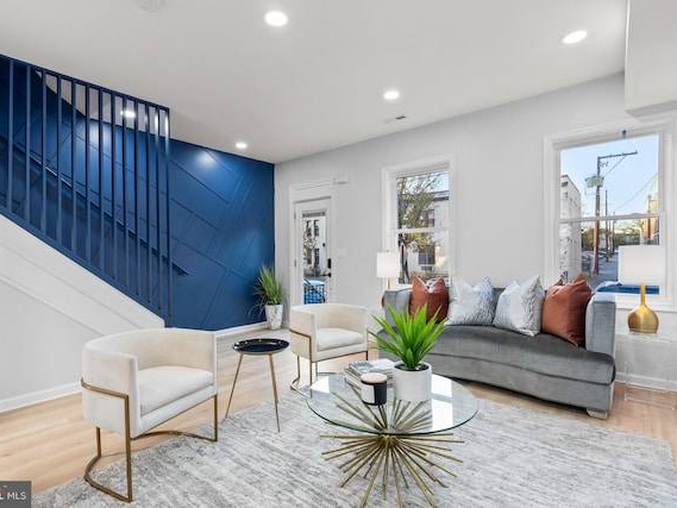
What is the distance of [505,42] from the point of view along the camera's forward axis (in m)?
2.77

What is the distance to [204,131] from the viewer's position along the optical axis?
178 inches

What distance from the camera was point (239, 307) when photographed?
18.3ft

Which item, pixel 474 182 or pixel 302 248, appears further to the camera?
pixel 302 248

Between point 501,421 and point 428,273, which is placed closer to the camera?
point 501,421

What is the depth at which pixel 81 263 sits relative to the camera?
10.4 feet

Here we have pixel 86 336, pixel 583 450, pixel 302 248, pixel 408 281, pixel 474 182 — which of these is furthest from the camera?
pixel 302 248

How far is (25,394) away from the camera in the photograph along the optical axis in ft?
9.43

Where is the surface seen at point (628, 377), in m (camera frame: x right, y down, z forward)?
(2.46, 1.05, 3.29)

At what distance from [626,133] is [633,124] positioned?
4.1 inches

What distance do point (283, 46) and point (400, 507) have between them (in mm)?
2916

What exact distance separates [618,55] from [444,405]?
2994 mm

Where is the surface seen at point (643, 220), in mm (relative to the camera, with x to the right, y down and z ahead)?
(2654, -290, 3386)

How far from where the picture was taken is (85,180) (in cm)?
372

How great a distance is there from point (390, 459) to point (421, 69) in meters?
2.88

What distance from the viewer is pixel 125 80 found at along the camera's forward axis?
3.24m

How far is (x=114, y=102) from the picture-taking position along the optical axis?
11.4ft

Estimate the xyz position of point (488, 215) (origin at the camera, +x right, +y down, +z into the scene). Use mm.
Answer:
(1561, -397, 4012)

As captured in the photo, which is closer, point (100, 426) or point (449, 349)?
point (100, 426)

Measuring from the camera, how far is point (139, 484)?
1852 mm

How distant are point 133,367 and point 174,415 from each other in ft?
1.35

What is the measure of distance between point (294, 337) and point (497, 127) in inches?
115

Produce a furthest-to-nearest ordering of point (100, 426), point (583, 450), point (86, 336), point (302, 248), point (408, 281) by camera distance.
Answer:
point (302, 248) → point (408, 281) → point (86, 336) → point (583, 450) → point (100, 426)
